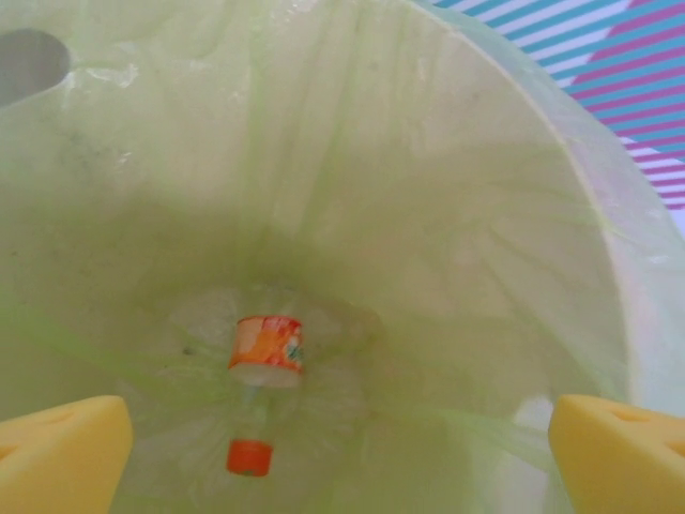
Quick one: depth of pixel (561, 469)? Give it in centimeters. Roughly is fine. ~9 centimeters
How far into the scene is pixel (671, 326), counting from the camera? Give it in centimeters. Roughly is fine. ~10 centimeters
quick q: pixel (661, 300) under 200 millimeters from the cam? Yes
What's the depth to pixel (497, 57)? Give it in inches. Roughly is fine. ~6 inches
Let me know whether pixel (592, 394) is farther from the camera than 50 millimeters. Yes
